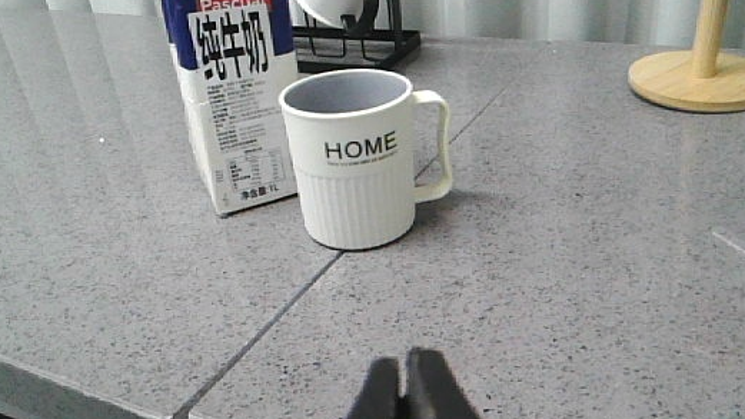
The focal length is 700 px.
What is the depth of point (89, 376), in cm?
37.2
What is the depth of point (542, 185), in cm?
51.6
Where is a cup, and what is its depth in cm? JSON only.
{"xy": [351, 117], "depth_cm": 40.4}
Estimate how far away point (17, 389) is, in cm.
39.4
